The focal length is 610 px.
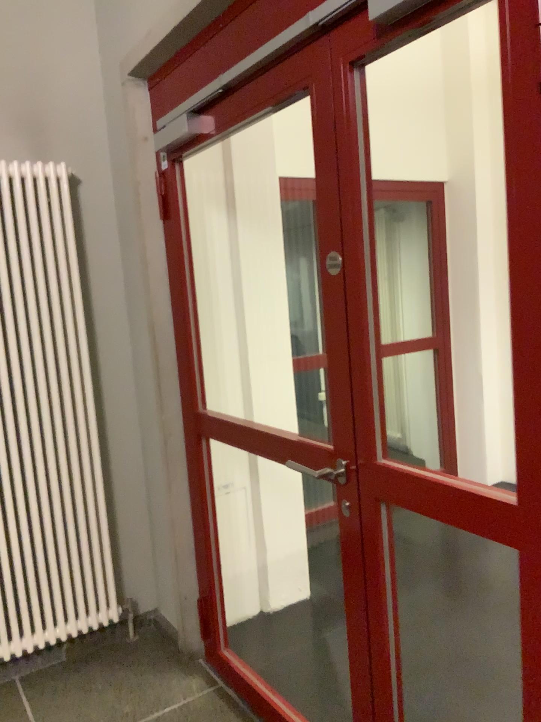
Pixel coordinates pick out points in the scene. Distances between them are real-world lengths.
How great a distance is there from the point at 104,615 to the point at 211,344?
4.18 feet

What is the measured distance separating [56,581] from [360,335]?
1842 millimetres

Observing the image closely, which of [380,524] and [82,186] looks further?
[82,186]

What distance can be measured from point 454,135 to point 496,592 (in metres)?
2.91

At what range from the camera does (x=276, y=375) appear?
9.37 ft

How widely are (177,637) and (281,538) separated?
0.64m

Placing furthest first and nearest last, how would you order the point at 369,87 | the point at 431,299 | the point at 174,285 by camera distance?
the point at 431,299 → the point at 369,87 → the point at 174,285

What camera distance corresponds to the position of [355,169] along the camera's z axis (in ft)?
4.78

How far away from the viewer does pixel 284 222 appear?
3344 mm

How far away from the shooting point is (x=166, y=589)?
9.14 feet

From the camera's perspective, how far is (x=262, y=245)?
2.79 m

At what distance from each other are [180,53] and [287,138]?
1.61 meters

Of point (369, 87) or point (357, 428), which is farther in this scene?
point (369, 87)

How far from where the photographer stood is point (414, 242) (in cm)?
487

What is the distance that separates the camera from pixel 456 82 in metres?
4.06

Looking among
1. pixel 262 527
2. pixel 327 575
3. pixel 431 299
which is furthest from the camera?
pixel 431 299

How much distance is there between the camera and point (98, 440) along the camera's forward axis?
9.01 feet

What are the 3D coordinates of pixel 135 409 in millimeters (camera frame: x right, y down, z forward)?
(-601, 251, 2717)

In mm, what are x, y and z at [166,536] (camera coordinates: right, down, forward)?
(-463, 821, 2721)

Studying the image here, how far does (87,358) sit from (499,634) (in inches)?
83.7

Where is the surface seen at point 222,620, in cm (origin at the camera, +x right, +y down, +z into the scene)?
(-20, 116, 262)

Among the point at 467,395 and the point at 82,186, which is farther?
the point at 467,395

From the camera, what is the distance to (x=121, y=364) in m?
2.70
